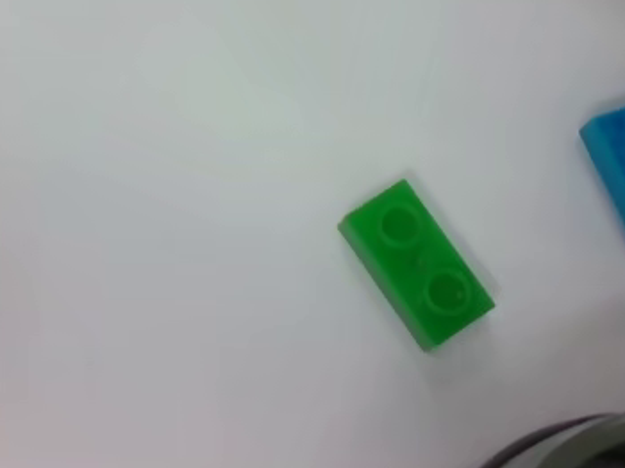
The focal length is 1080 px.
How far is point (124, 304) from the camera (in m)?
0.226
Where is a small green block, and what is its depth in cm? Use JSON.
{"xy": [400, 242], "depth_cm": 22.7}
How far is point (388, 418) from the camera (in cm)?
22.2
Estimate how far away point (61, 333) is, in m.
0.223
